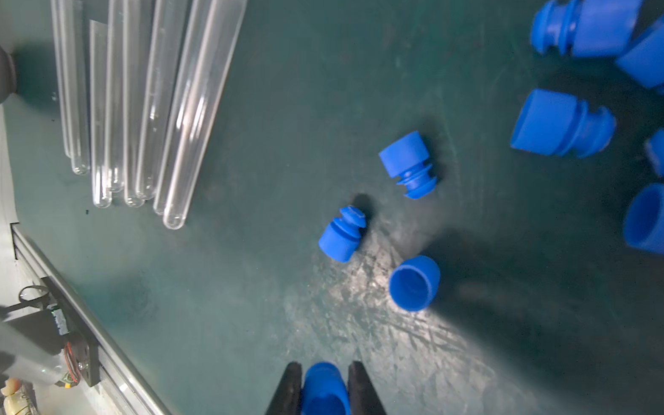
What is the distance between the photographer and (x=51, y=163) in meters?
0.362

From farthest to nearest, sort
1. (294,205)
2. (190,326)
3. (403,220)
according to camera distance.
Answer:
(190,326) → (294,205) → (403,220)

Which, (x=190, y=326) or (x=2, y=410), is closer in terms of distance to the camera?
(x=190, y=326)

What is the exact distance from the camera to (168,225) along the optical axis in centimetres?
21.1

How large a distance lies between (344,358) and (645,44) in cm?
14.7

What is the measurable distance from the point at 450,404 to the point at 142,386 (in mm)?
313

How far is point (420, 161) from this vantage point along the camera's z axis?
107 mm

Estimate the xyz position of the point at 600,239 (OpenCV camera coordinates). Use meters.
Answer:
(0.081, 0.009, 0.090)

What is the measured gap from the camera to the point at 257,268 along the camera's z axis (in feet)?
0.562

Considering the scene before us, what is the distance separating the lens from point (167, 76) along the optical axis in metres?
0.196

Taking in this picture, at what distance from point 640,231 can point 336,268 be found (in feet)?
0.338

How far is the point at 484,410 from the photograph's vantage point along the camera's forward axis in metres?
0.113

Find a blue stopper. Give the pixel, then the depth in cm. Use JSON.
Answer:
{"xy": [324, 405], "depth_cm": 8.0}

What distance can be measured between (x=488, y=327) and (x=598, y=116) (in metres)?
0.072

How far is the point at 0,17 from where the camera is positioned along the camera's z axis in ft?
1.345

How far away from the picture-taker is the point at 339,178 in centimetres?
13.5

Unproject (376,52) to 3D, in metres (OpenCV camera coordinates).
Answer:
(0.018, -0.059, 0.120)

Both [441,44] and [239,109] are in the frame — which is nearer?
[441,44]
